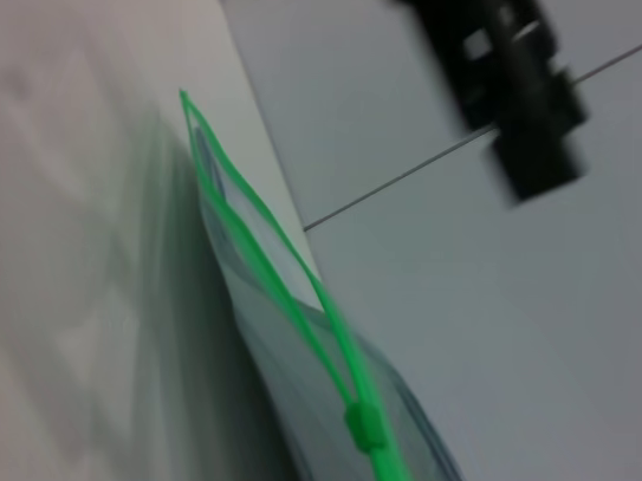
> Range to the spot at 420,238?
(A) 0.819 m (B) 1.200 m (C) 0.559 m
(C) 0.559 m
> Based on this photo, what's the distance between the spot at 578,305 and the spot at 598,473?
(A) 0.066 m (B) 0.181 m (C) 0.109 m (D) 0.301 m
(C) 0.109 m
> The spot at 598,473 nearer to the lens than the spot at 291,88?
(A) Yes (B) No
(A) Yes
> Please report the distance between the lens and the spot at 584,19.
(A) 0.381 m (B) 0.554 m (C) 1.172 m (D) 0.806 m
(B) 0.554 m
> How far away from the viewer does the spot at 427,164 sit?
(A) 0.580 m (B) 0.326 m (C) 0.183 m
(A) 0.580 m
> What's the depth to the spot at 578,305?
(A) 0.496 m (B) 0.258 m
(A) 0.496 m
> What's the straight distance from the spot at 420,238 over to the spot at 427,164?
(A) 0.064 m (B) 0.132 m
(A) 0.064 m
